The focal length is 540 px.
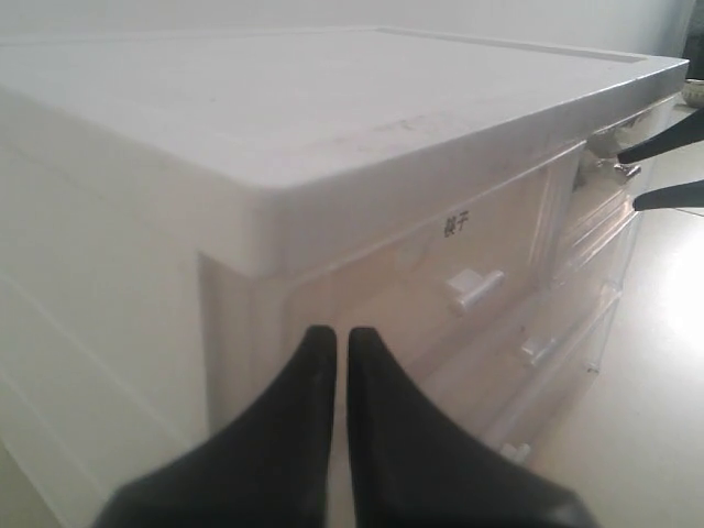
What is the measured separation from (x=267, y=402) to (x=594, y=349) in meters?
0.429

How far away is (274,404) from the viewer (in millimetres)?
82

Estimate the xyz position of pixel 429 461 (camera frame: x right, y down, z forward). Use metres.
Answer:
(0.009, 0.025, 0.062)

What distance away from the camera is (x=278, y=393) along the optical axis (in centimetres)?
8.6

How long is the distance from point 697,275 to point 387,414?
2.042ft

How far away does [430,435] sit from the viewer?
70 mm

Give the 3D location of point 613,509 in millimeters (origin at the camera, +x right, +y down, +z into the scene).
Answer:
(154, 158, 320)

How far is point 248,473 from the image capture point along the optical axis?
0.200 ft

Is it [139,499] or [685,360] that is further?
[685,360]

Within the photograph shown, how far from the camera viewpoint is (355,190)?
0.411ft

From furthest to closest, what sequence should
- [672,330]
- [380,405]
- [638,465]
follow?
[672,330]
[638,465]
[380,405]

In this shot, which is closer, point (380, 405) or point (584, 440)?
point (380, 405)

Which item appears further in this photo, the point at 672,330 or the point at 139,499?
the point at 672,330

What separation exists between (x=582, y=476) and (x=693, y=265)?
14.55 inches

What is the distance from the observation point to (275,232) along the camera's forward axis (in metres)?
0.111

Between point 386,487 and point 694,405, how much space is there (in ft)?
1.425

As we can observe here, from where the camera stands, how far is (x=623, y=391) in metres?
0.414

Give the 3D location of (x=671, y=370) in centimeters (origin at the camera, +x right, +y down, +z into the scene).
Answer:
(25.7, 10.4, 43.7)

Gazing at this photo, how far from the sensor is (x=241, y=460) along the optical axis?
0.065 metres

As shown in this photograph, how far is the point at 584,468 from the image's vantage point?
1.142 feet

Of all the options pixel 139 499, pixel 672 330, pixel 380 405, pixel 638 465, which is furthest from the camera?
pixel 672 330

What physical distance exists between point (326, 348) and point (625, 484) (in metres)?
0.317

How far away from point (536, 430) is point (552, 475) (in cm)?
3.5
